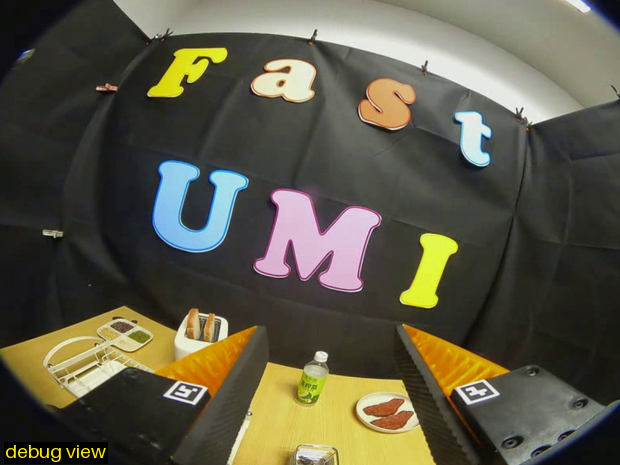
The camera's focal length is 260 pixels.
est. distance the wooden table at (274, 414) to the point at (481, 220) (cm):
93.7
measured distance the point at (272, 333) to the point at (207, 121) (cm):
80.5
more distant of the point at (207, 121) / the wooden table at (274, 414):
point at (207, 121)
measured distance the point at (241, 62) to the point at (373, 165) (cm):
65.6
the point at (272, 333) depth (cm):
75.0
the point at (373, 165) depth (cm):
74.8
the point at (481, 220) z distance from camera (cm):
77.5
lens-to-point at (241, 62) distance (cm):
71.5
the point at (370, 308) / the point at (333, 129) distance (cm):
65.4
